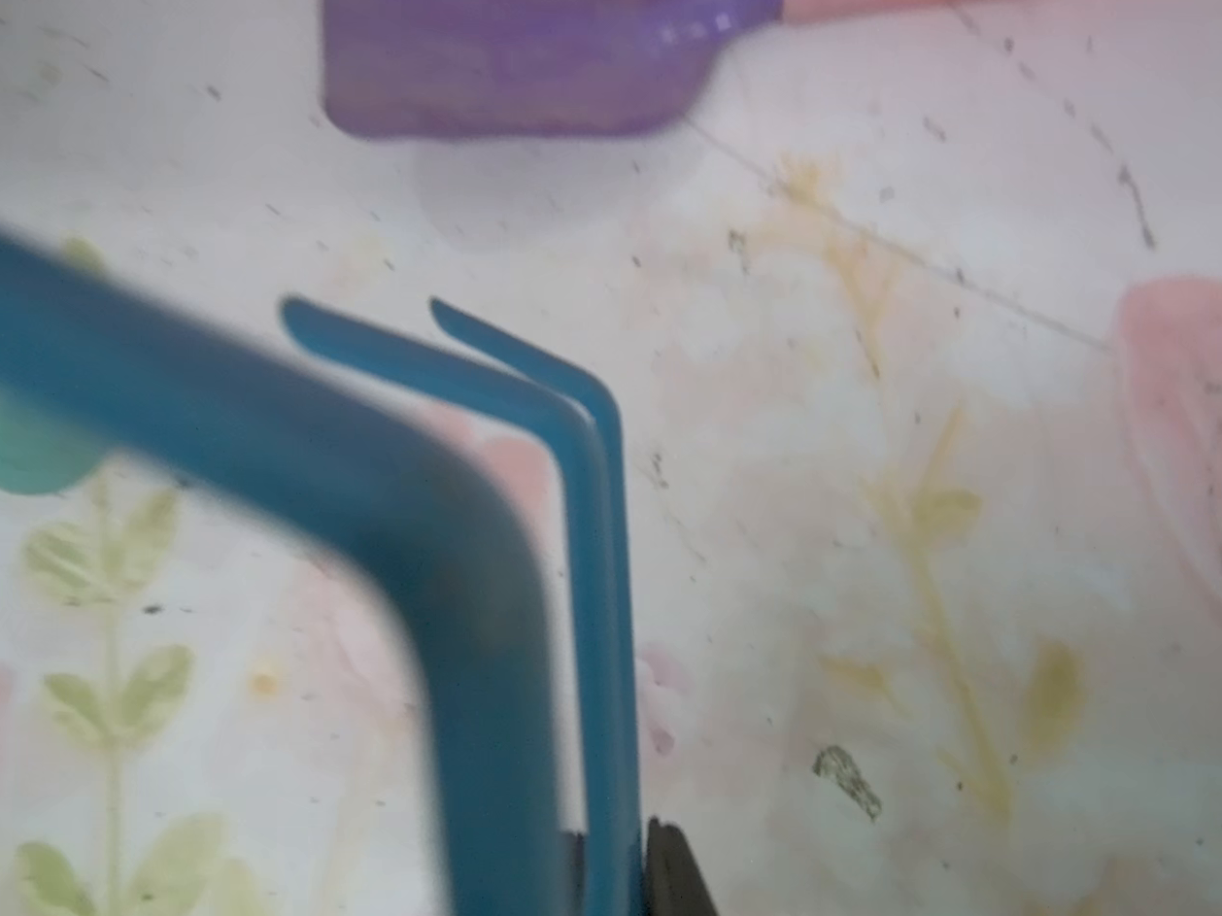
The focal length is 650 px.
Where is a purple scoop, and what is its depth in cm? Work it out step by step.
Location: (486, 29)
Edges: (322, 32), (742, 32)
Size in pixels = 742 − 322 = 420 px
True size ≈ 9.3 cm
Distance from the camera = focal length × true size / size in pixels = 650 × 9.3 / 420 = 14.4 cm
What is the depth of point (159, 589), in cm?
15.6
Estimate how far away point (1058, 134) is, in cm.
14.7
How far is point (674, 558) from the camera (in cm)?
14.7
